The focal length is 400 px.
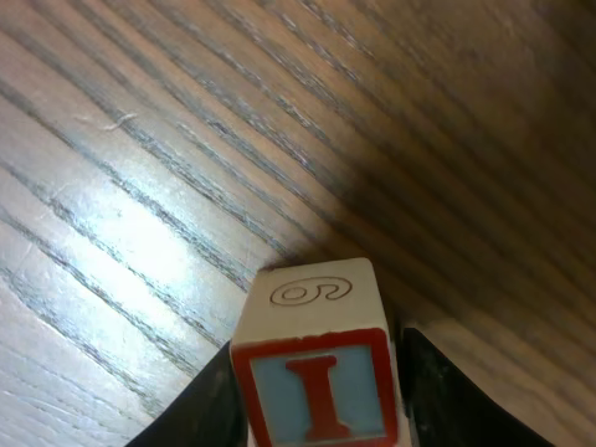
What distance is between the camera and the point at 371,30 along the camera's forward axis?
8.3cm

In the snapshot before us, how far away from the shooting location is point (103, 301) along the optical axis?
0.355 ft

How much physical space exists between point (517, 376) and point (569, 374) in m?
0.014

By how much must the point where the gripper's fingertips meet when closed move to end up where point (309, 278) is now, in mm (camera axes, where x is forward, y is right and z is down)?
(-1, 0, -21)

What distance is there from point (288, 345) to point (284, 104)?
5.1 centimetres

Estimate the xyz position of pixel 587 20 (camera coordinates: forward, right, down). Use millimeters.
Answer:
(79, 59, -41)

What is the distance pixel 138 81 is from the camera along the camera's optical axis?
8.9cm

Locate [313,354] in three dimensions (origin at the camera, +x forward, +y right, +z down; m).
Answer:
(0.075, 0.003, 0.024)

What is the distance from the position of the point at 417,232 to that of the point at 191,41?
6.6 cm

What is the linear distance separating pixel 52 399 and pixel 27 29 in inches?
3.93

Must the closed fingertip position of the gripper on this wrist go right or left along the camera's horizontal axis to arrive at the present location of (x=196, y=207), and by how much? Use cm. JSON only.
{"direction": "left", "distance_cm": 2.7}

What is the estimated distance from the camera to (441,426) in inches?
2.77

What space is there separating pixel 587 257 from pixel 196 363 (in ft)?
0.343

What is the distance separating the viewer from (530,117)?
86mm

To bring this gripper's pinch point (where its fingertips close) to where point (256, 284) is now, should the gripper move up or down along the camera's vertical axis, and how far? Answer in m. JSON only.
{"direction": "up", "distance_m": 0.020}

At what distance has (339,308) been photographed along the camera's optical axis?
0.264 feet

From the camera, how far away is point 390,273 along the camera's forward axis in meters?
0.100

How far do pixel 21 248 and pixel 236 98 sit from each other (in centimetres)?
6.8

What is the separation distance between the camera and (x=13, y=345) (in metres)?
0.115

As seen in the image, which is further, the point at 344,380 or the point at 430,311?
the point at 430,311

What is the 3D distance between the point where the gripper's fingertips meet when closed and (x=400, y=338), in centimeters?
2.6

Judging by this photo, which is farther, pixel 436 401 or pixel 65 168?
pixel 65 168

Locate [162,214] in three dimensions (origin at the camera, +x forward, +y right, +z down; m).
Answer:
(0.099, -0.033, -0.002)

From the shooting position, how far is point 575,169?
0.089m
